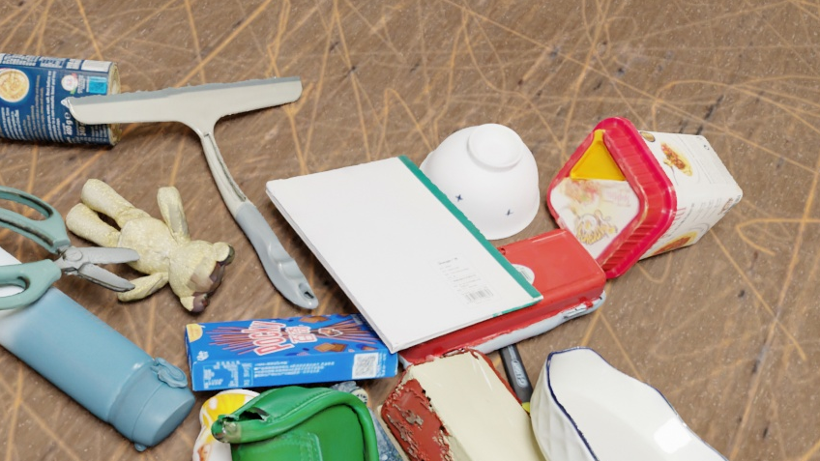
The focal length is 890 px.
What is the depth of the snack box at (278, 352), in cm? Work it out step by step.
Opposite edges: (188, 368), (397, 355)
True span ≈ 16.5 cm
Span in the image = sqrt((397 - 188)^2 + (368 - 355)^2) = 209 px
Depth = focal length * true span / span in the image = 890 * 16.5 / 209 = 70.3 cm
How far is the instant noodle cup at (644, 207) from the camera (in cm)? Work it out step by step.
Opposite edges: (586, 250), (705, 137)
True span ≈ 14.7 cm
Span in the image = sqrt((705 - 586)^2 + (250 - 137)^2) = 164 px
Depth = focal length * true span / span in the image = 890 * 14.7 / 164 = 79.8 cm
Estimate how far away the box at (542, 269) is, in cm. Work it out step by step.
Opposite edges: (398, 353), (606, 275)
True span ≈ 18.9 cm
Span in the image = sqrt((606 - 398)^2 + (353 - 275)^2) = 222 px
Depth = focal length * true span / span in the image = 890 * 18.9 / 222 = 75.8 cm
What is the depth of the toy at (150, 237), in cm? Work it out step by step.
Opposite edges: (87, 181), (203, 310)
True span ≈ 14.8 cm
Span in the image = sqrt((203 - 87)^2 + (310 - 181)^2) = 173 px
Depth = focal length * true span / span in the image = 890 * 14.8 / 173 = 76.1 cm
